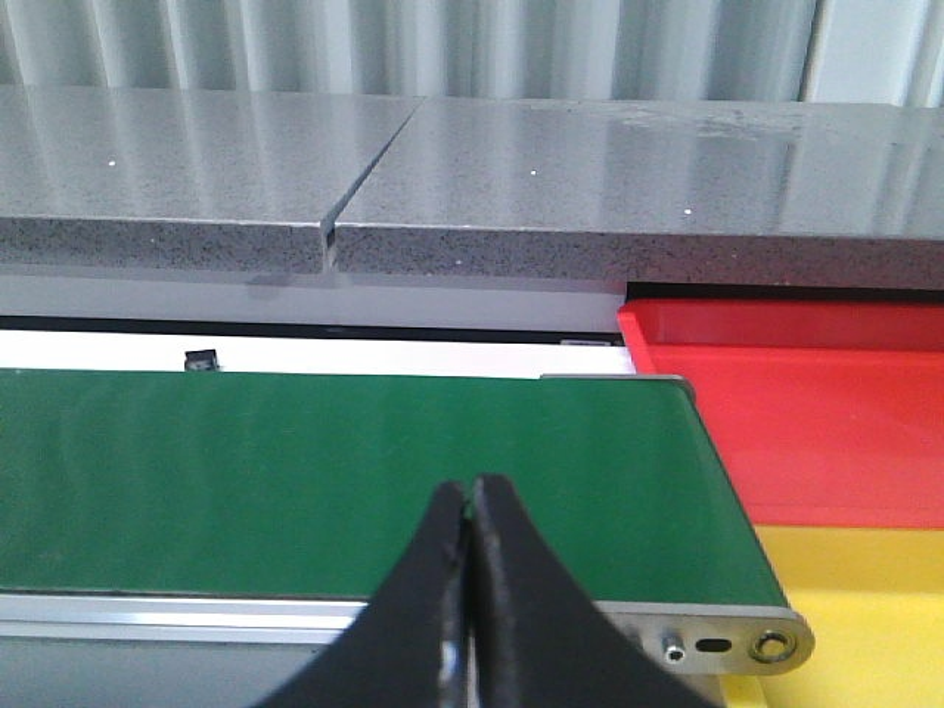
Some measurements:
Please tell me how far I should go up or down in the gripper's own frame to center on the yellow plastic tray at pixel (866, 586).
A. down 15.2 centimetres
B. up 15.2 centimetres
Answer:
A. down 15.2 centimetres
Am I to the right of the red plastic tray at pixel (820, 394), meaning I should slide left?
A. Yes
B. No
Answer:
B. No
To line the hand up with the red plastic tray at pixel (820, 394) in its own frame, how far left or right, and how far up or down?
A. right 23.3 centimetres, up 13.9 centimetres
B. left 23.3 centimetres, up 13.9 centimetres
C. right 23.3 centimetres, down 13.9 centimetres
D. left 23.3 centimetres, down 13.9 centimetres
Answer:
C. right 23.3 centimetres, down 13.9 centimetres
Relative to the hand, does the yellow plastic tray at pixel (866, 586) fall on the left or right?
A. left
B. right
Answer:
B. right
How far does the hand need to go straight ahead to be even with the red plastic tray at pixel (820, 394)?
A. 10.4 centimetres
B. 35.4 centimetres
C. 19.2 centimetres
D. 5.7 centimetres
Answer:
B. 35.4 centimetres
